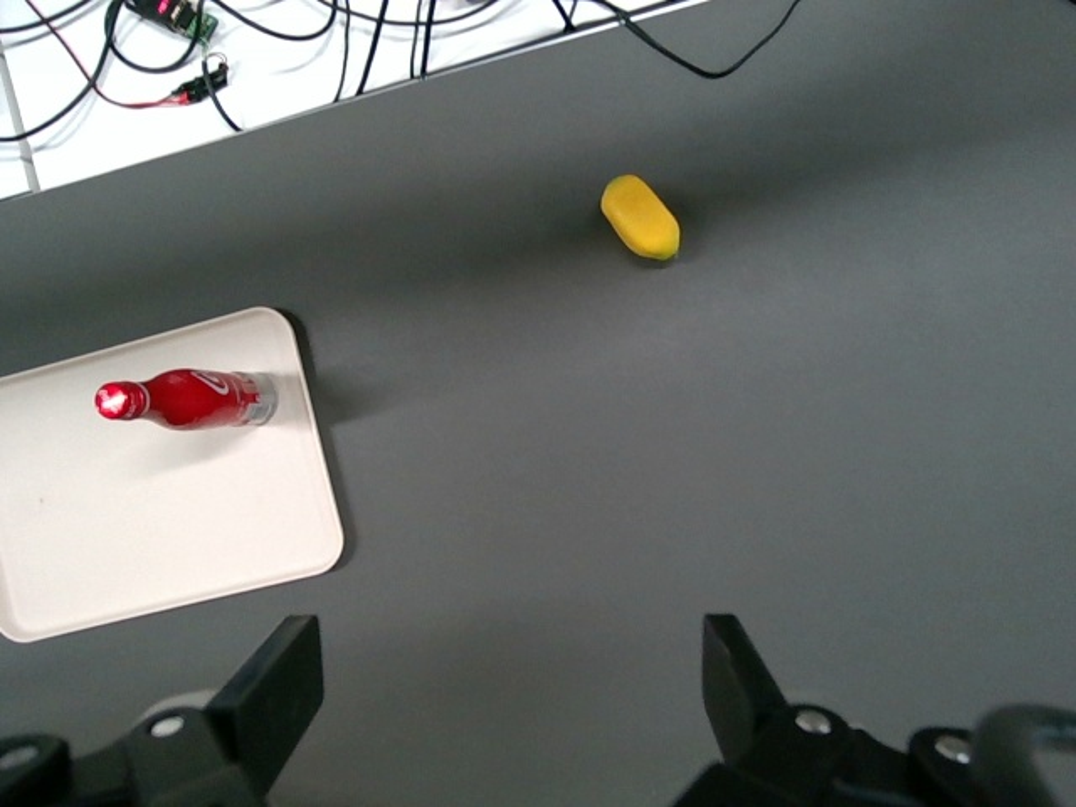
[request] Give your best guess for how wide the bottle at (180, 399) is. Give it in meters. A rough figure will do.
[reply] The estimated width of the bottle at (180, 399) is 0.05 meters.
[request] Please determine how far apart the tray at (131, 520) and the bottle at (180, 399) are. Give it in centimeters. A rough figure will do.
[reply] Straight-line distance, the tray at (131, 520) to the bottle at (180, 399): 23 centimeters.
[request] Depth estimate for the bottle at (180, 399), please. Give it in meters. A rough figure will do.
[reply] Seen from the camera, the bottle at (180, 399) lies at a depth of 0.51 meters.
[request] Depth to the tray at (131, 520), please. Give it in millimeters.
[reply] The distance between the lens and the tray at (131, 520) is 651 millimeters.
